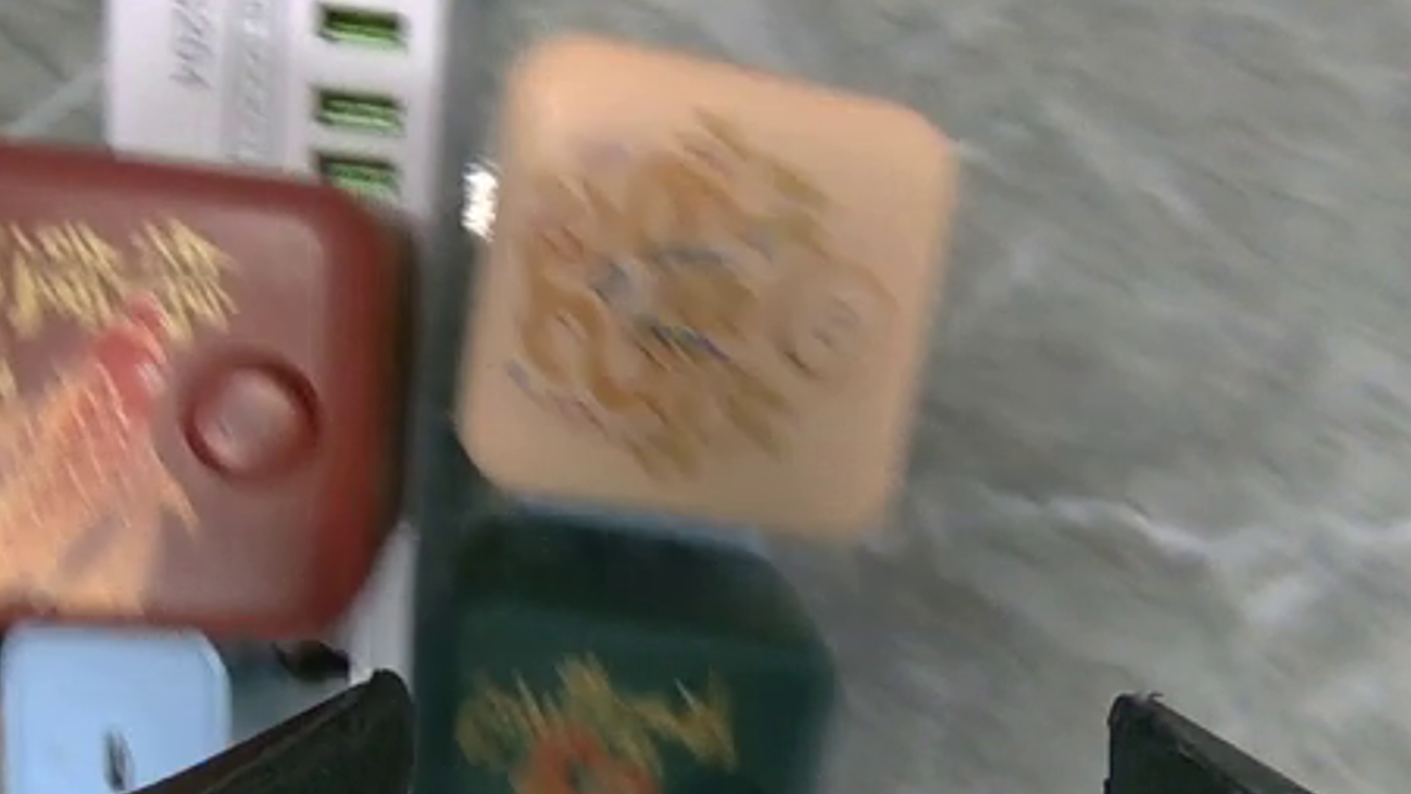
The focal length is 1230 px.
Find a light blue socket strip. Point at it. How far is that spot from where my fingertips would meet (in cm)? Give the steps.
Where the fingertips would meet: pixel (755, 719), depth: about 14.9 cm
Light blue socket strip: pixel (105, 723), depth: about 16.3 cm
Ahead = object depth - fingertip depth = 16.3 - 14.9 = 1.4 cm
Right of the fingertips: about -8.8 cm
Down from the fingertips: about 0.2 cm
Straight-line distance = sqrt(ahead^2 + right^2 + down^2) = sqrt(1.4^2 + (-8.8)^2 + 0.2^2) = 8.9 cm
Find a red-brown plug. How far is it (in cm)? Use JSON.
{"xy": [105, 393], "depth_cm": 13.9}
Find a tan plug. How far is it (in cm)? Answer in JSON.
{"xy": [700, 284], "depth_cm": 15.0}
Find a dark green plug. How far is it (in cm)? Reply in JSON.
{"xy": [622, 786], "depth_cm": 16.4}
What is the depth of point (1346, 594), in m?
0.274
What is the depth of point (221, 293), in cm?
13.9
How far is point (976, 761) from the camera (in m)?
0.269
